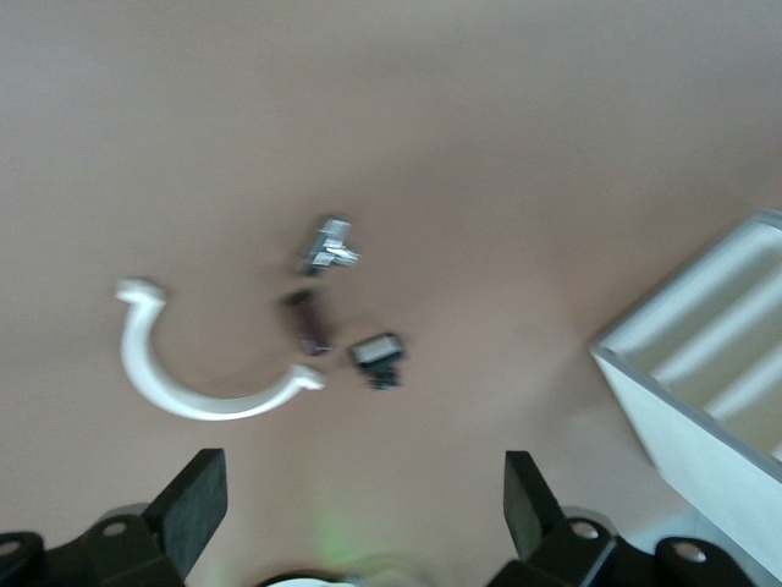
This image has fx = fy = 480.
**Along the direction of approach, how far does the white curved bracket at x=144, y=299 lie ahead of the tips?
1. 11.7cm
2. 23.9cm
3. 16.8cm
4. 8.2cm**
2. 23.9cm

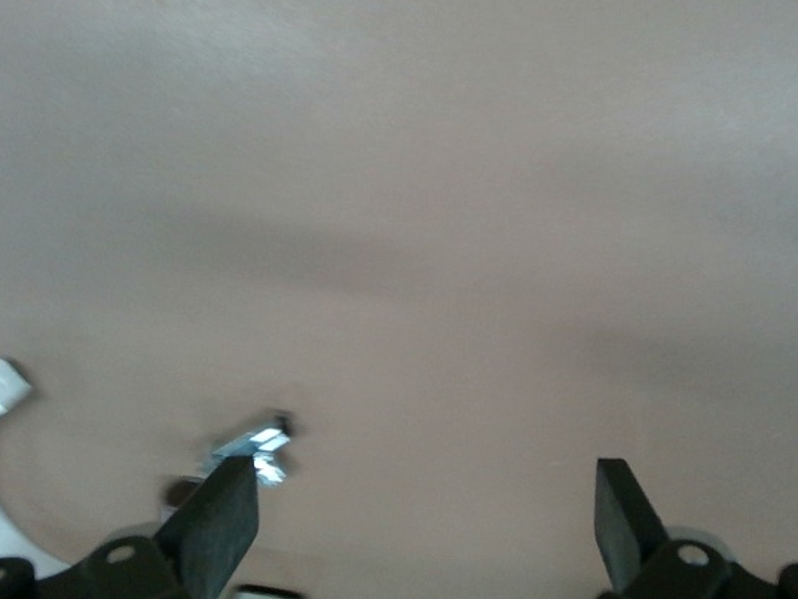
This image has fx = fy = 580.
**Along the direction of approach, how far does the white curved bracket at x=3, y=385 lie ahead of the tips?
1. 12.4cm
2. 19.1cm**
2. 19.1cm

